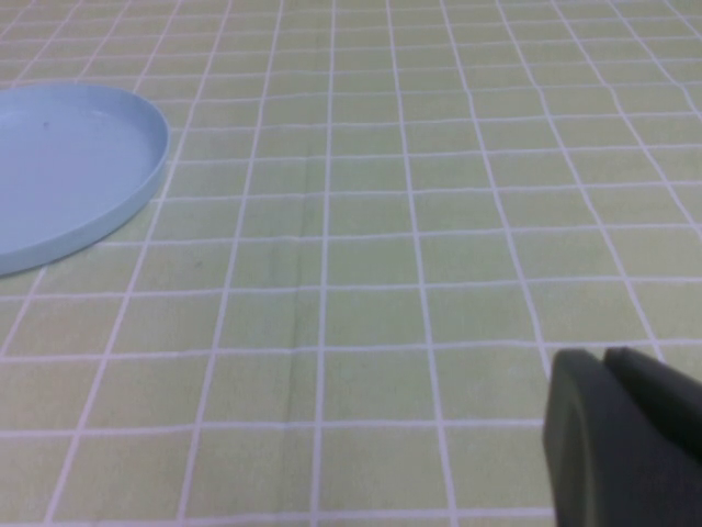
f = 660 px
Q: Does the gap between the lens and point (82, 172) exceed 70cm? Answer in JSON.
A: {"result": false}
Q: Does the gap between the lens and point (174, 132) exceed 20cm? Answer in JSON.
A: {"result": true}
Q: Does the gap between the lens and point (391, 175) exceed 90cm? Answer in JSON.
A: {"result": false}
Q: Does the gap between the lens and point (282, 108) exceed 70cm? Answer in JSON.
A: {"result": false}
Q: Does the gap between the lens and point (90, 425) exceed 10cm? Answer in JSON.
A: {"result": true}
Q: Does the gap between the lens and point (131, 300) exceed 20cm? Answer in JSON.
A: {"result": true}
